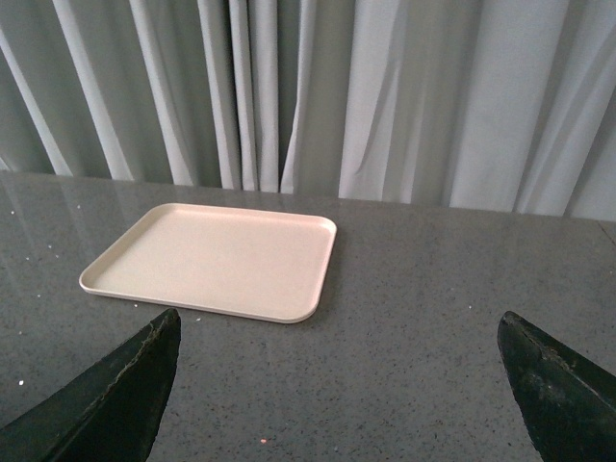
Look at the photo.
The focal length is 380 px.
Prompt: How far would I have to move to get from the surface at (557, 179) to the surface at (376, 312) in a straight line, in metres?
Response: 0.367 m

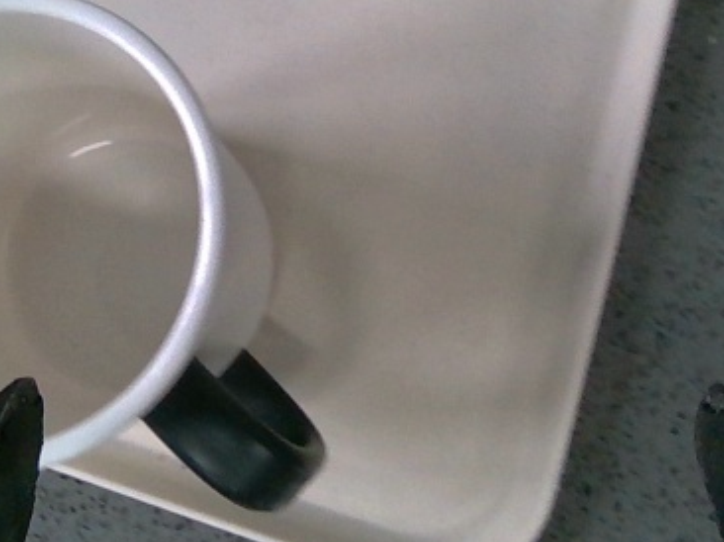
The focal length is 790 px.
Prompt: How far would I have to move to get from the surface at (115, 135) to the surface at (97, 157) in a straight line, in metres?
Response: 0.009 m

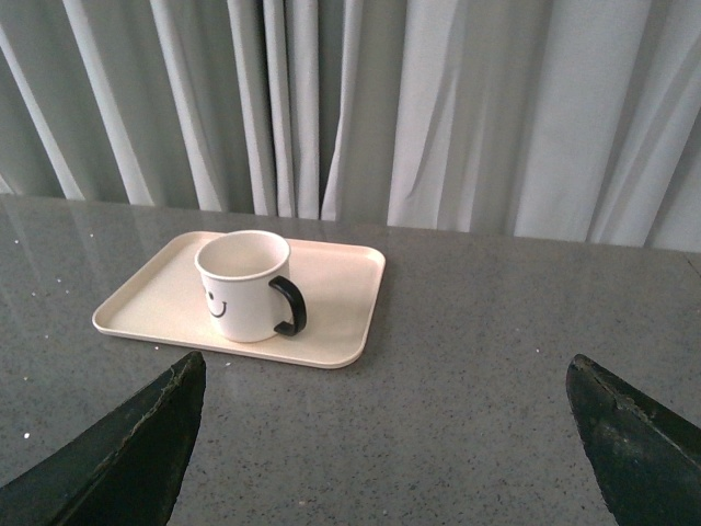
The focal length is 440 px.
Prompt: How far would I have to move to get from the surface at (295, 182) to the surface at (679, 489) in a straight line, in metres?
Response: 0.657 m

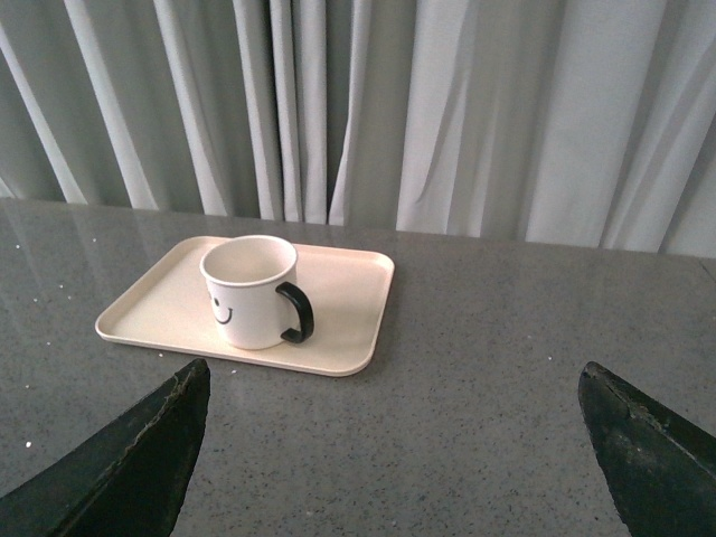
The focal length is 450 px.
Prompt: How far would I have to move to get from the surface at (309, 473) to the surface at (493, 159) in a straight line, in metres?
Response: 0.451 m

